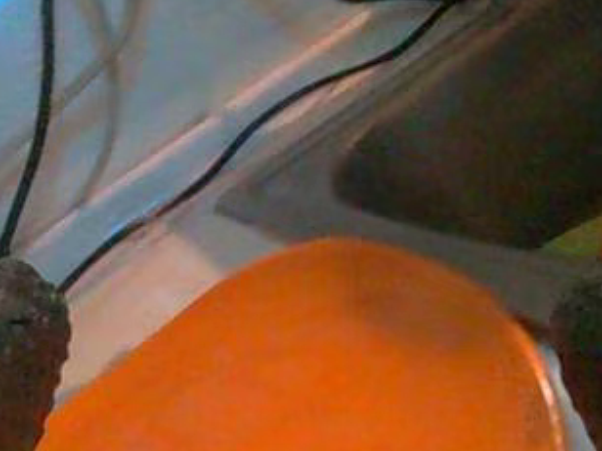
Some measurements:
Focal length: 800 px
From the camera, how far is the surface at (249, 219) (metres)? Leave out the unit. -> 0.438
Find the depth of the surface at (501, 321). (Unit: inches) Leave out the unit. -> 8.2
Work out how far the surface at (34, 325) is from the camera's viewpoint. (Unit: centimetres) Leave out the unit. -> 8.6
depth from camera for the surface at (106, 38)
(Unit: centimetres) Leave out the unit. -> 50.0
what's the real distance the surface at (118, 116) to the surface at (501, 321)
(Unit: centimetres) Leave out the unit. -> 36.8
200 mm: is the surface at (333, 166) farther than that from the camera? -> Yes.
